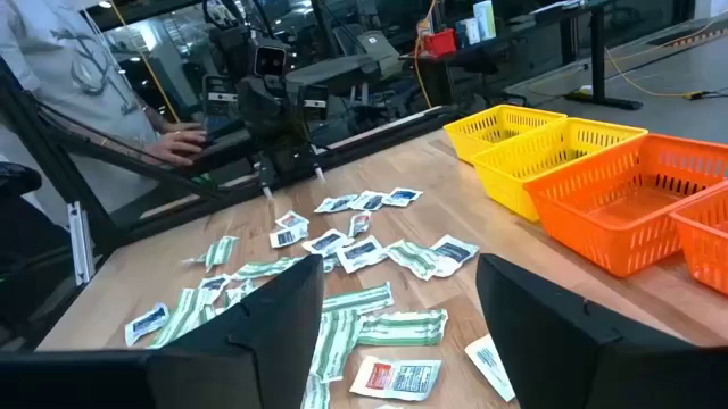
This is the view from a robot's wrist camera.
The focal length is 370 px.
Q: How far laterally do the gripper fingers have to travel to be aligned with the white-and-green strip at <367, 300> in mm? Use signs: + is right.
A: -15
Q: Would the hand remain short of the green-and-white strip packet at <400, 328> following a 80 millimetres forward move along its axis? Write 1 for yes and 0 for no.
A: 1
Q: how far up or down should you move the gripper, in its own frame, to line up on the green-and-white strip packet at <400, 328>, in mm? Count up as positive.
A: -155
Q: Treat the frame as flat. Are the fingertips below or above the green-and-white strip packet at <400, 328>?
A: above
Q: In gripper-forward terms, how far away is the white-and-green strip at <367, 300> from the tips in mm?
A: 208
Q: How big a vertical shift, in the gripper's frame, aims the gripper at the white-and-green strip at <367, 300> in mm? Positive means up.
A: -158
